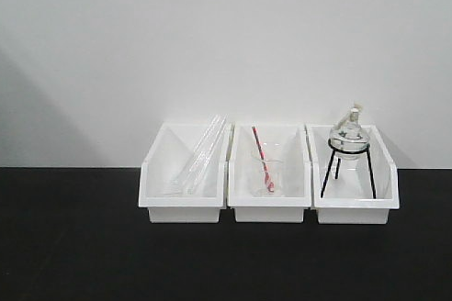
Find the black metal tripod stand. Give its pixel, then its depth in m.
(337, 164), 1.022 m
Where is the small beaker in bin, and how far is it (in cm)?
(259, 186), 96.6 cm
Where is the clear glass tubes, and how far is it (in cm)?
(203, 157), 100.4 cm
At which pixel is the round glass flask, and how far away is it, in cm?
(348, 138), 90.6 cm
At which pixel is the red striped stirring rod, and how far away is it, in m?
(270, 184), 0.962 m
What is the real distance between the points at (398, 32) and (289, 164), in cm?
36.8
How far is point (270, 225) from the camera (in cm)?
86.5
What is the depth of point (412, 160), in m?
1.05
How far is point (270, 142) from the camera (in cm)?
101.4
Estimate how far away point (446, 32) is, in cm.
93.8
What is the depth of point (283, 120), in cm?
100.8
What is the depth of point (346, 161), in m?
1.03
